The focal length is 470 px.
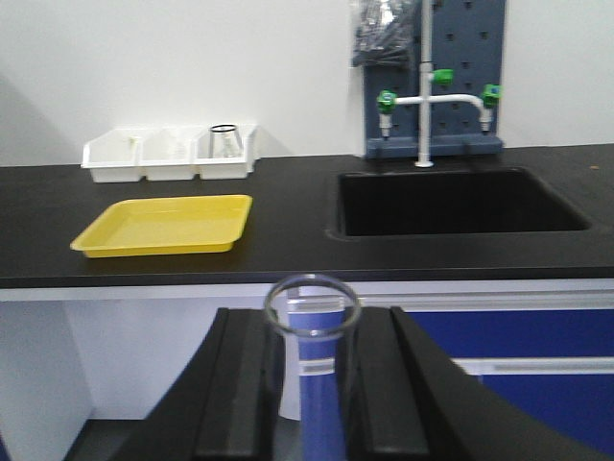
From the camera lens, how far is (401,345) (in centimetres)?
10.2

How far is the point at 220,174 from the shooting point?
1353 millimetres

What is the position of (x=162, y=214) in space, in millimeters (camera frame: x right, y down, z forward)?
(-345, -3, 1133)

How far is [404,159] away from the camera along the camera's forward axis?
4.628ft

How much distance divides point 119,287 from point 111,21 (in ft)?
2.996

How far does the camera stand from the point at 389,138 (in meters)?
1.459

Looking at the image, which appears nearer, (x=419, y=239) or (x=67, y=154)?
(x=419, y=239)

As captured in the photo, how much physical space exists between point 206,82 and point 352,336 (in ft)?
4.809

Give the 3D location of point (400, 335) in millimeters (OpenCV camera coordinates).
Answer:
(20, 26, 105)

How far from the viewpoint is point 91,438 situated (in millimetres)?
1460

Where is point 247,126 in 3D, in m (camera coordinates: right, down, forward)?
(-0.192, -0.285, 1.508)

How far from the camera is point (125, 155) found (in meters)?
1.521

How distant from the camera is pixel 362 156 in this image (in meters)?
1.499

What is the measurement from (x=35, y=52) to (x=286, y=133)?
803mm

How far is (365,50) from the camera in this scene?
4.315 ft

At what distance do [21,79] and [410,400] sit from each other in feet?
5.707

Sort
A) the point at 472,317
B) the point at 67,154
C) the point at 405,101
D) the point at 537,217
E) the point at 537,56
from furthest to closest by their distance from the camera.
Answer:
the point at 67,154 → the point at 537,56 → the point at 405,101 → the point at 537,217 → the point at 472,317

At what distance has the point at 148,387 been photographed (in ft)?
4.745

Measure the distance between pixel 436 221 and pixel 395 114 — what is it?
346 millimetres

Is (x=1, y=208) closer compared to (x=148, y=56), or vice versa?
(x=1, y=208)

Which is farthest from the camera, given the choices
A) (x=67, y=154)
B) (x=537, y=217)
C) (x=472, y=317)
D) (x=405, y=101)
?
(x=67, y=154)

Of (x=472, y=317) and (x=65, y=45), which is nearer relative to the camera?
(x=472, y=317)

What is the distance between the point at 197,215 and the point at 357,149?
2.033ft
